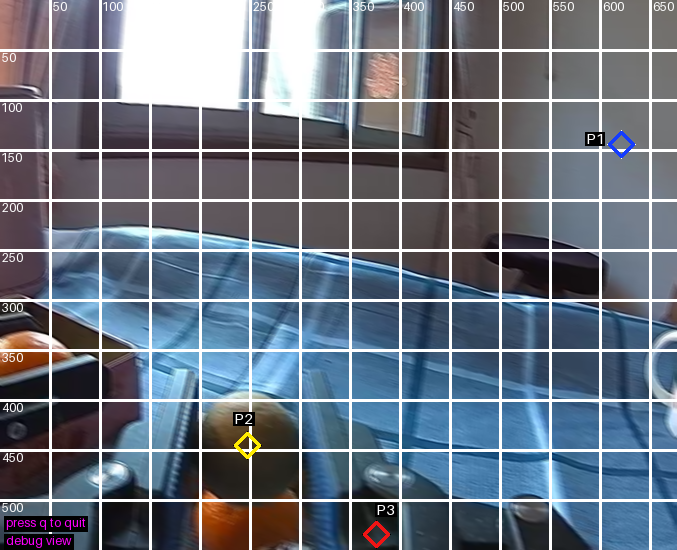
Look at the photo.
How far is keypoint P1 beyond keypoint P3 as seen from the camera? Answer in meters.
Around 2.0 m.
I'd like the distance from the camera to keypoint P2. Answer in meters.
Around 0.1 m.
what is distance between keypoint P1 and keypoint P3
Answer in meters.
Around 2.5 m.
